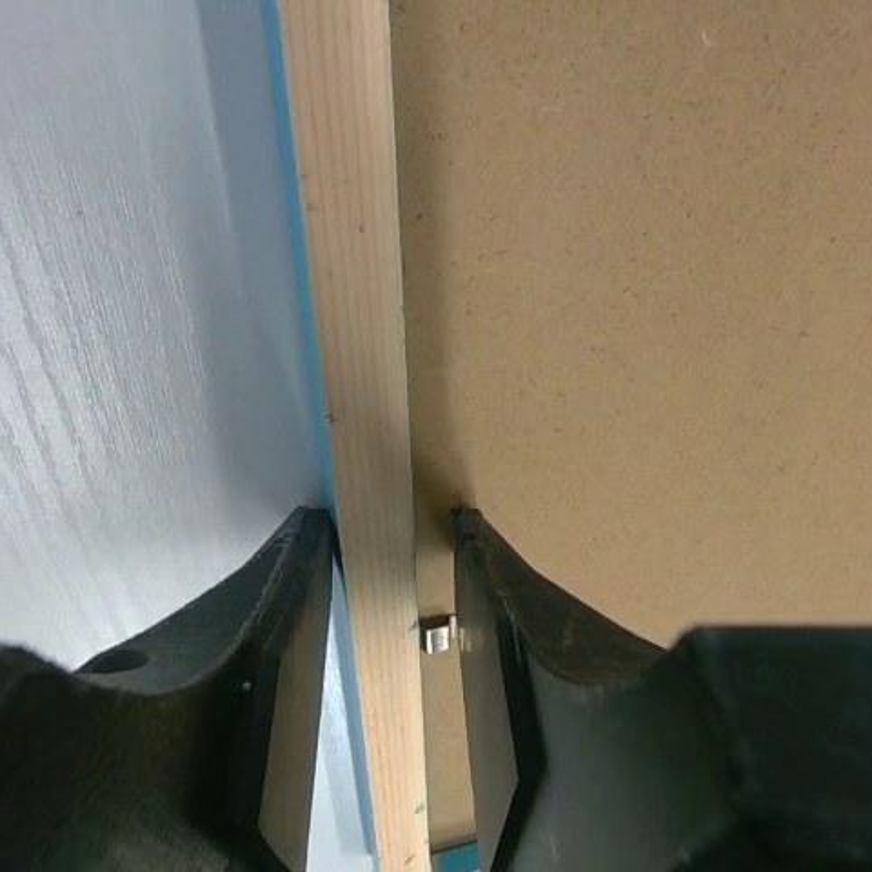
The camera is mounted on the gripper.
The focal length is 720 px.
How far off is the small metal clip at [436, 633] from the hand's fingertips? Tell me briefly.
The fingertips are 32 mm from the small metal clip at [436, 633].
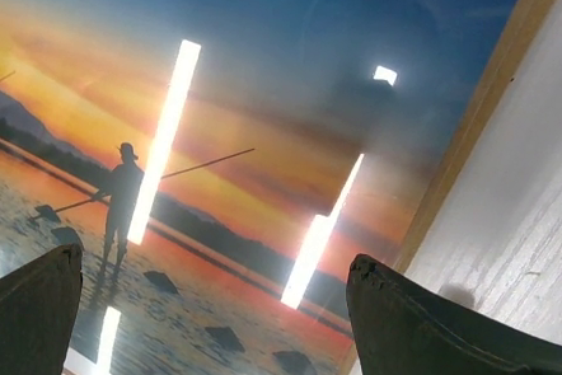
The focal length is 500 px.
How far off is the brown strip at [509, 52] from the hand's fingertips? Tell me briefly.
The fingertips are 116 mm from the brown strip at [509, 52].
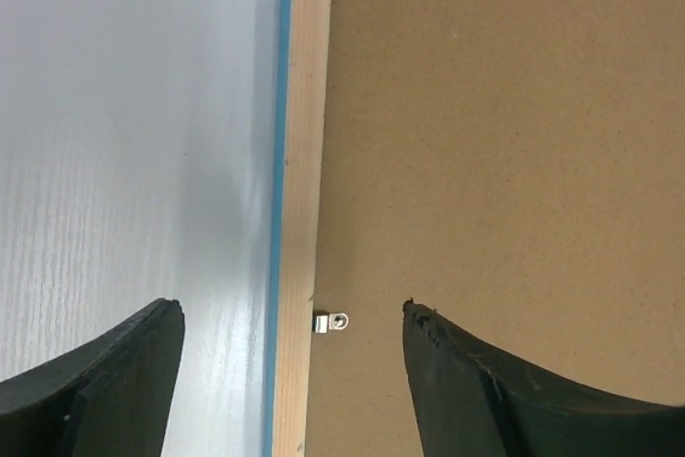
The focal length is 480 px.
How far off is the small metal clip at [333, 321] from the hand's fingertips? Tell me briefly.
The fingertips are 67 mm from the small metal clip at [333, 321].
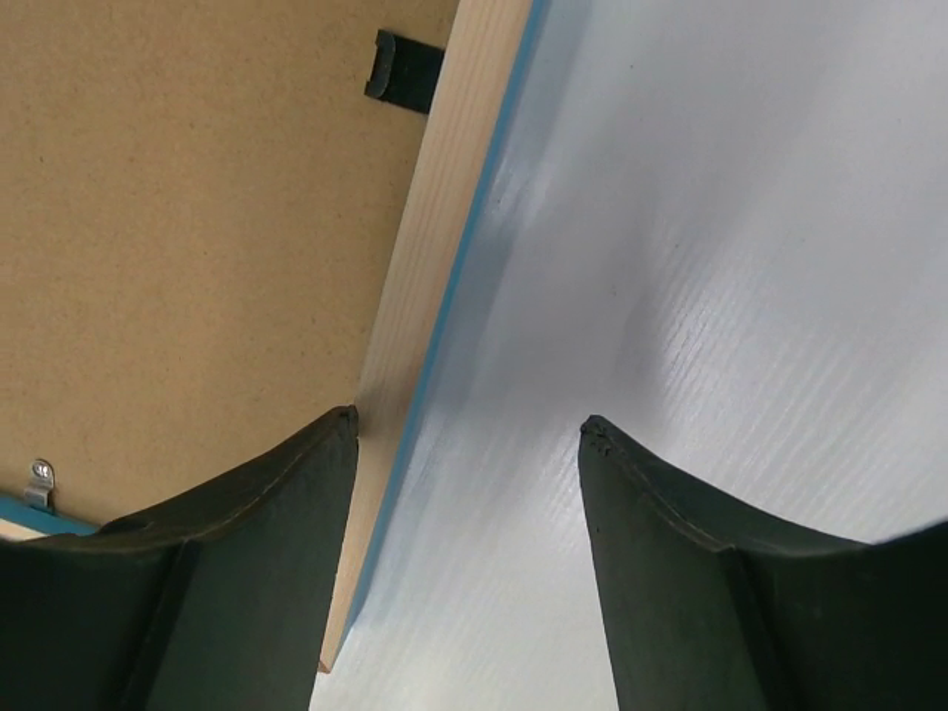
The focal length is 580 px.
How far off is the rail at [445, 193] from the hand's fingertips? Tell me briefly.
The fingertips are 58 mm from the rail at [445, 193].
